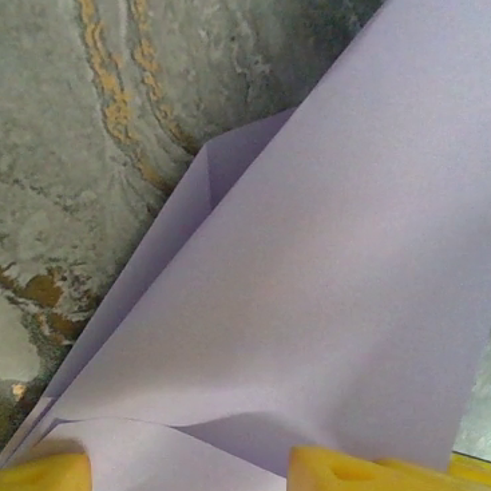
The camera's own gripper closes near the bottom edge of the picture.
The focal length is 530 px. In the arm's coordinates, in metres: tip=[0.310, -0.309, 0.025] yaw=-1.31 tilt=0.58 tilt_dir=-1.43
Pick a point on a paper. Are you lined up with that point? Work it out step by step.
Paper: at (341, 265)
Going straight down, the gripper lands at: (163, 453)
Offset right in the image ≈ 0.035 m
Offset up in the image ≈ 0.032 m
Image right, in the arm's axes = (cos(yaw), sin(yaw)) = (cos(-1.31), sin(-1.31)) = (0.258, -0.966)
Image up, in the arm's axes = (-sin(yaw), cos(yaw)) = (0.966, 0.258)
Move = offset right × image right + offset up × image up = 0.035 × (0.258, -0.966) + 0.032 × (0.966, 0.258) = (0.040, -0.026) m
New position = tip + move = (0.310, -0.309) + (0.040, -0.026) = (0.350, -0.335) m
Length of the move = √(0.040² + (-0.026)²) = 0.048 m
Lined up (within 0.02 m)? 0.048 ≥ 0.02, so no
